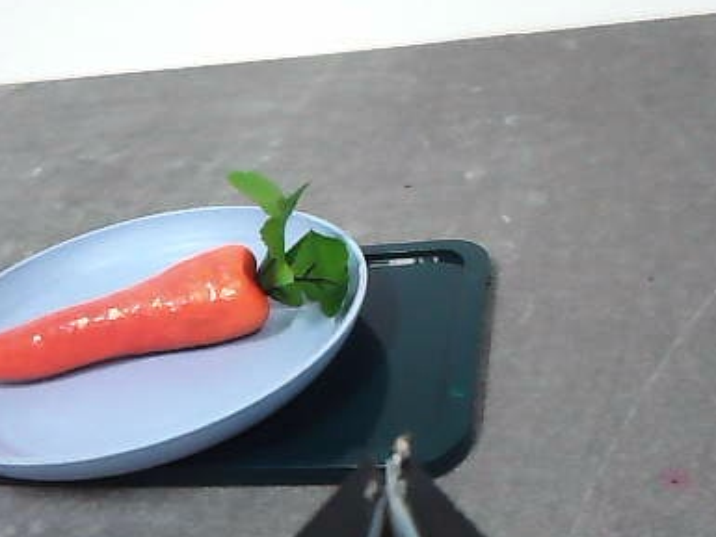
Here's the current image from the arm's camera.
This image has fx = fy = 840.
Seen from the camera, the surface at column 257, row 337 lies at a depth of 15.0 in.
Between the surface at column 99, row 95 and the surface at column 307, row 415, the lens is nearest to the surface at column 307, row 415.
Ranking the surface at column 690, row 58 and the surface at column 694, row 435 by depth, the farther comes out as the surface at column 690, row 58.
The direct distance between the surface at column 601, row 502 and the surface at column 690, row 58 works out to 17.8 in.
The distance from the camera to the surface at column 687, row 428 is 11.7 in.
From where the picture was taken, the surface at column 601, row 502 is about 10.9 in away.
